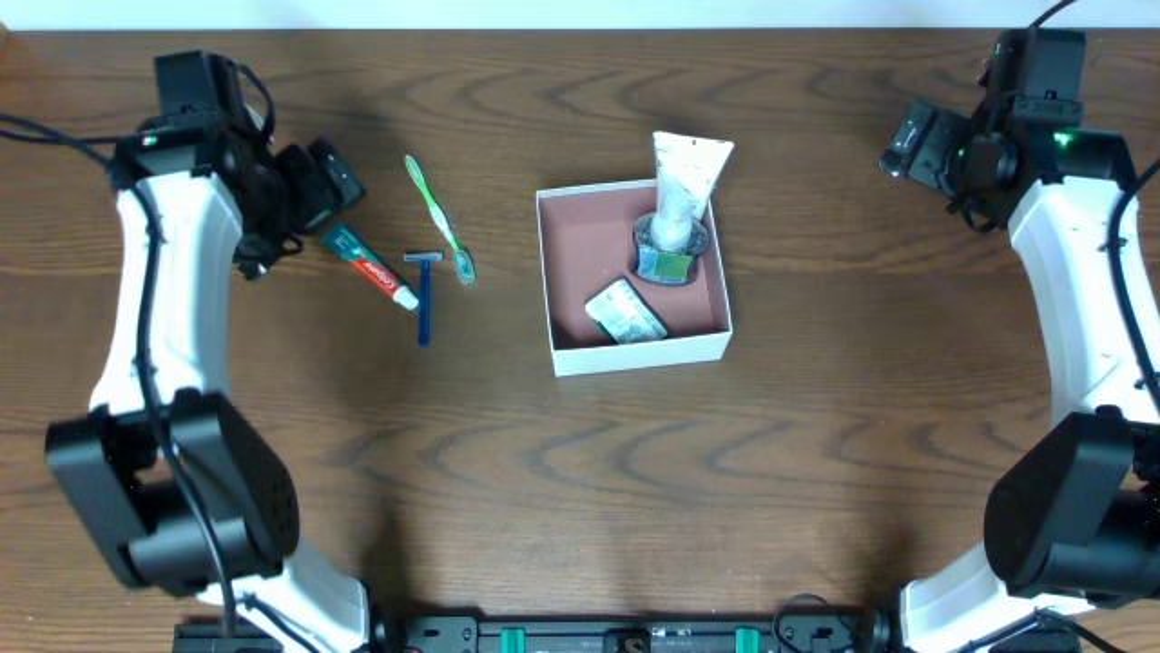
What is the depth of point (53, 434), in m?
0.431
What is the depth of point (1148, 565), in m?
0.458
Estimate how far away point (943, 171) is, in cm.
72.6
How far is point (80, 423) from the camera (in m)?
0.434
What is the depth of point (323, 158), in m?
0.760
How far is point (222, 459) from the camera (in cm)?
43.7
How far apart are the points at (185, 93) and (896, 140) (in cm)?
59.5
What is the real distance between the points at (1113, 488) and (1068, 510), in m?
0.025
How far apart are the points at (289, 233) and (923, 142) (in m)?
0.567
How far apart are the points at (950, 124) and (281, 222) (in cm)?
58.6
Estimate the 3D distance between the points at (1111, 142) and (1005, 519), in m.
0.264
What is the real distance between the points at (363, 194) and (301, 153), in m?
0.063
